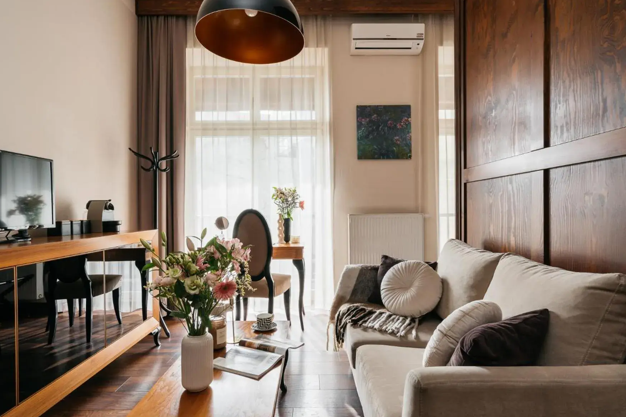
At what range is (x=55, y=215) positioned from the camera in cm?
256

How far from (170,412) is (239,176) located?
9.40 feet

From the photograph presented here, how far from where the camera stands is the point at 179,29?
3817 millimetres

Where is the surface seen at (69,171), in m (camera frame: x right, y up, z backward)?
(-1.74, 0.26, -2.75)

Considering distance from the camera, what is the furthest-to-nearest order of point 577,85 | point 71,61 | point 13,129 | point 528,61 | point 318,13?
point 318,13 > point 71,61 > point 13,129 > point 528,61 > point 577,85

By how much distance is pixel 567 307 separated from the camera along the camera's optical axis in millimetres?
1195

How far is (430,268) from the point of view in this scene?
7.24 ft

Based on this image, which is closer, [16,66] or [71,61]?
[16,66]

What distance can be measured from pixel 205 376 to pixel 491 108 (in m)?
2.04

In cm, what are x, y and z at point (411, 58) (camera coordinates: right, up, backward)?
(100, 153, -396)

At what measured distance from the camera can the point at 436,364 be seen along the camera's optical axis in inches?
50.8

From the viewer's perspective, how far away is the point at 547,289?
130cm

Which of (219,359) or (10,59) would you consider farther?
(10,59)

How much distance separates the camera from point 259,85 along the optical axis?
390 centimetres

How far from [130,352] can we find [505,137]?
281cm

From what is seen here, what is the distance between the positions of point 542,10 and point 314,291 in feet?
9.69

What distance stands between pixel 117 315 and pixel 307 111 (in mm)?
2529

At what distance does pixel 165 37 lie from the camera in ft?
12.5

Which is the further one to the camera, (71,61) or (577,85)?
(71,61)

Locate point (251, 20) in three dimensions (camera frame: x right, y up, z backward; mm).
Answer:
(-289, 875, -1802)

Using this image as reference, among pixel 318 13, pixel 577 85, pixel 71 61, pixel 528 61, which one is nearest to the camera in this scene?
pixel 577 85

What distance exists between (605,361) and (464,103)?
6.20 feet

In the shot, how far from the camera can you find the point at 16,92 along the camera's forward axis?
7.39 feet
